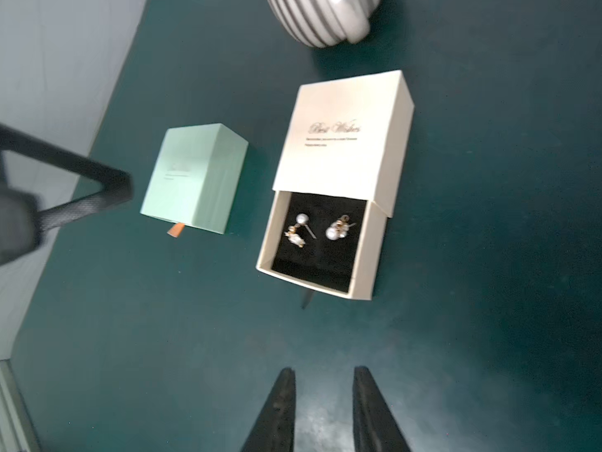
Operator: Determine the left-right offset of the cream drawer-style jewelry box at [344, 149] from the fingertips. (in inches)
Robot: Right by 0.6 in.
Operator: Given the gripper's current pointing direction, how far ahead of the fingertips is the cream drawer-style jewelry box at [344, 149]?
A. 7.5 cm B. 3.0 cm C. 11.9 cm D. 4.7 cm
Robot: C.
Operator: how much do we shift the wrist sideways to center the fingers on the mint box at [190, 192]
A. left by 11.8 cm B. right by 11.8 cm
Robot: A.
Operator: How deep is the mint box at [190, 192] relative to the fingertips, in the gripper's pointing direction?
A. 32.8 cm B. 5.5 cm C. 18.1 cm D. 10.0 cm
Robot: C.
